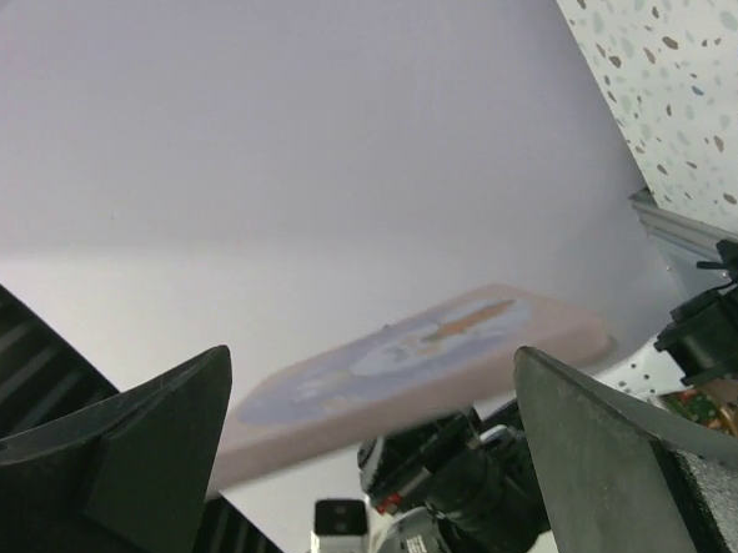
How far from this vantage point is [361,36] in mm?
686

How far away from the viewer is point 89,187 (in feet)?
2.420

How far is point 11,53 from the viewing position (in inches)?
26.41

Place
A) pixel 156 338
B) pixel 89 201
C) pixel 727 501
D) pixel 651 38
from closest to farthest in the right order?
pixel 727 501 → pixel 651 38 → pixel 89 201 → pixel 156 338

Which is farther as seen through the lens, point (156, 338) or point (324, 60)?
point (156, 338)

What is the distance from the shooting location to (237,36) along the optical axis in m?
0.678

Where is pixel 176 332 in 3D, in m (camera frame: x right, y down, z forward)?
(-0.322, 0.095, 0.826)

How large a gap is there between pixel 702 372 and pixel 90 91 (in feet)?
2.783

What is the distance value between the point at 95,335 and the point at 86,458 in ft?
2.814

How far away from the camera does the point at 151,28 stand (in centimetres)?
66.9

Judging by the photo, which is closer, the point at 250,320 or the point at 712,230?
the point at 712,230

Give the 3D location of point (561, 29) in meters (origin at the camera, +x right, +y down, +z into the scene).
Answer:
(0.273, -0.351, 0.694)

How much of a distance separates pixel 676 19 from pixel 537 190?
1.080 feet

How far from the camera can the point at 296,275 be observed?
80.1 cm

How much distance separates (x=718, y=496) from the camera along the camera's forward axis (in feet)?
0.199

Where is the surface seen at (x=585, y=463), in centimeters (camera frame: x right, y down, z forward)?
(4.4, 3.9, 9.9)

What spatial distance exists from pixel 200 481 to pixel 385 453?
0.262 m

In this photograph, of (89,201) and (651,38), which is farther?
(89,201)

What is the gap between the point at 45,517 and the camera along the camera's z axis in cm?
6.5

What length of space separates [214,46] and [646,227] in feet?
2.377

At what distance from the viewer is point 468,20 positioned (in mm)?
685

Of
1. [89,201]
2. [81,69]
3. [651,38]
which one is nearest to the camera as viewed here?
[651,38]

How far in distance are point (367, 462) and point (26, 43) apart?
709 millimetres
